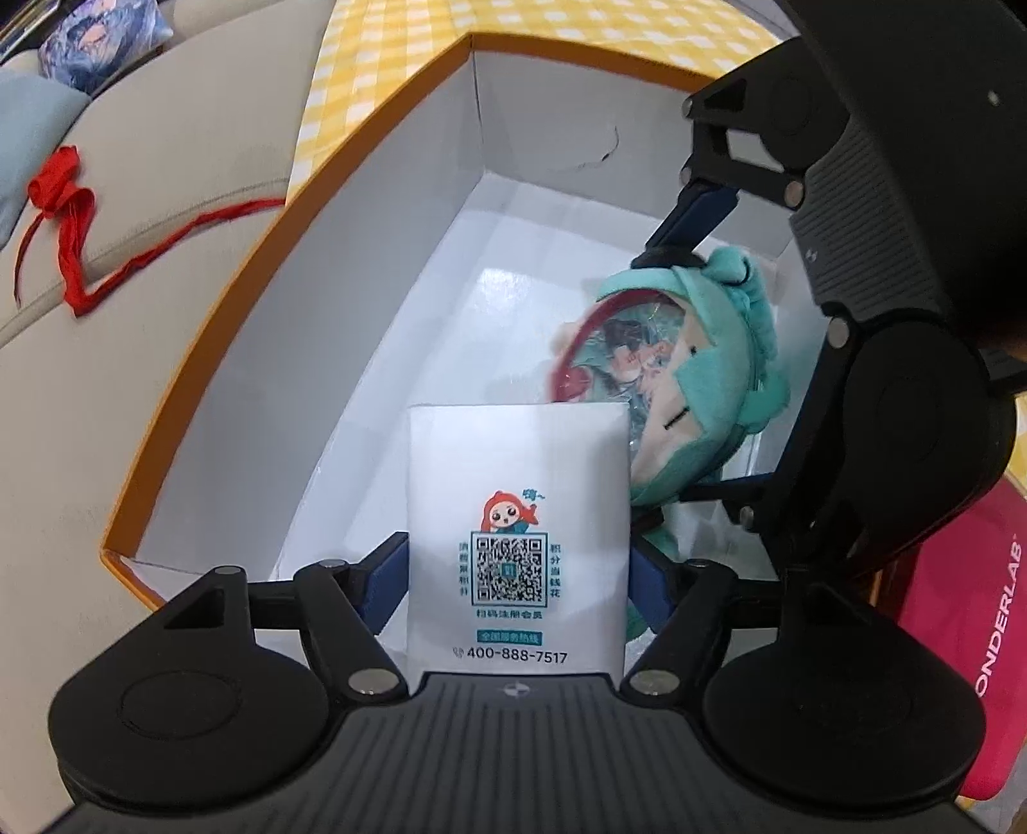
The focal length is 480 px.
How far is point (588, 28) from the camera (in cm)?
39.9
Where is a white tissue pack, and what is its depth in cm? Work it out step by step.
Pixel: (518, 510)
Opposite edges: (409, 544), (628, 544)
Size in pixels = 628 - 409 = 219 px
Actual size ≈ 6.4 cm
Distance from the camera = focal length · actual size / size in pixels = 480 · 6.4 / 219 = 14.0 cm
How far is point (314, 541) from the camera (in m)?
0.219
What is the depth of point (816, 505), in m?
0.112
